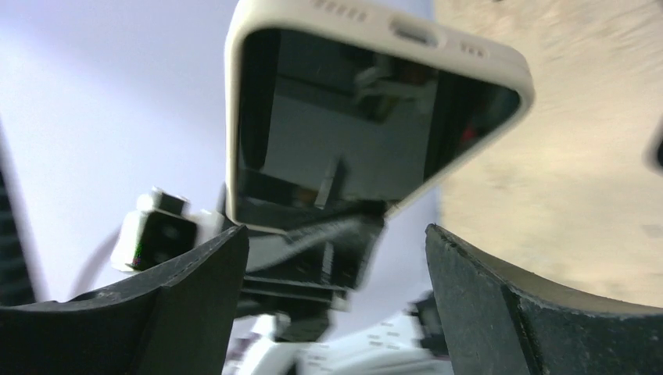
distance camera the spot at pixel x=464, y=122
109 mm
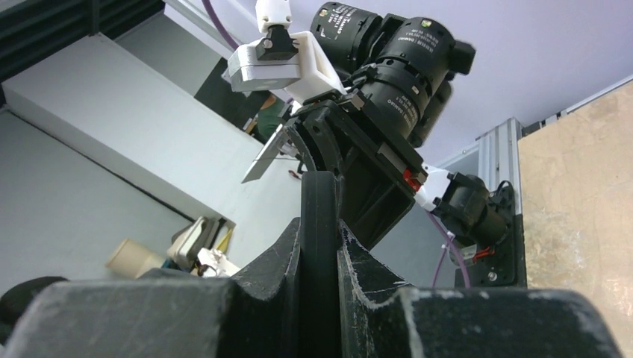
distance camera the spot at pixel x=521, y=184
598 mm
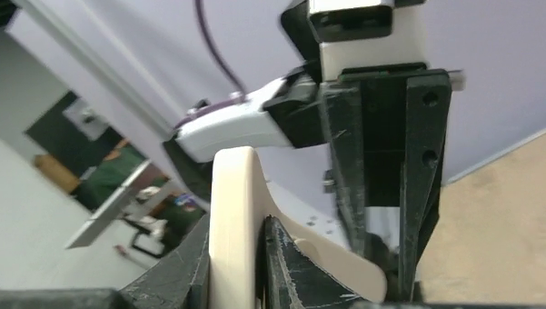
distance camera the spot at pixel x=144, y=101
834 mm
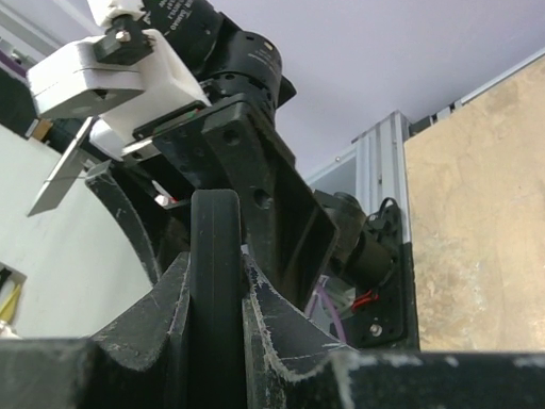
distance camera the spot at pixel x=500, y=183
561 mm
